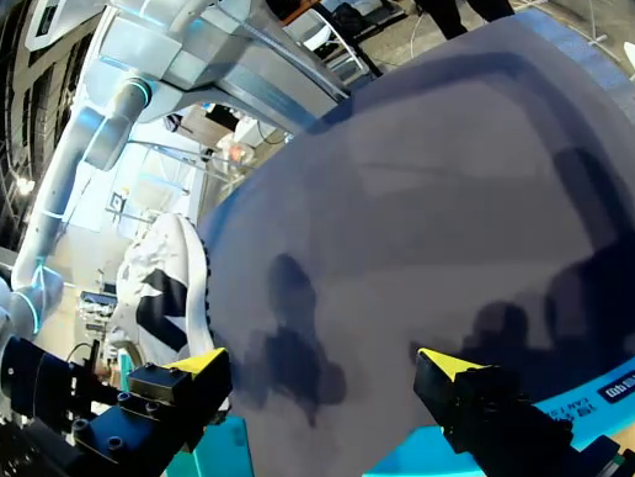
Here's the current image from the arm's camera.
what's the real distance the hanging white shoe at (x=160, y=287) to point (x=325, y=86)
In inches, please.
35.6 inches.

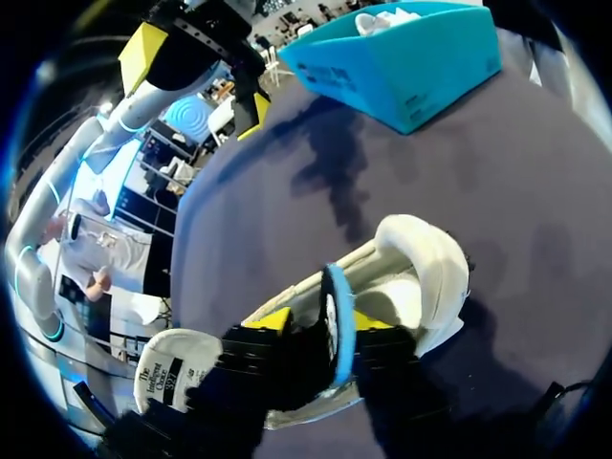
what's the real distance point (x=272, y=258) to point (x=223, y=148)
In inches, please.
21.9 inches.

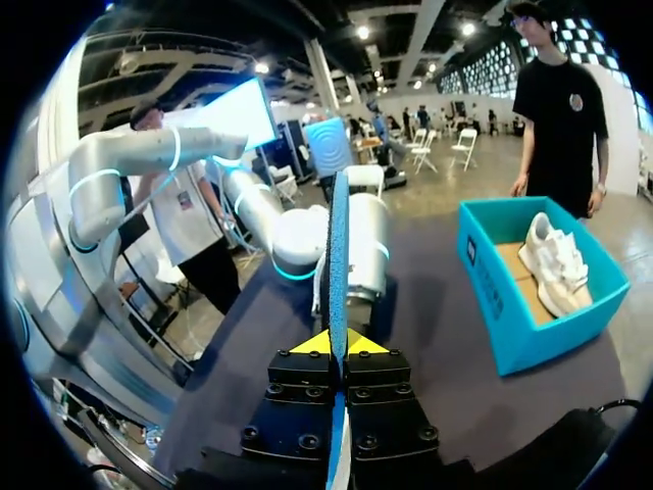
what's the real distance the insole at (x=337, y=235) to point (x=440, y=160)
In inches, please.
199.4 inches.

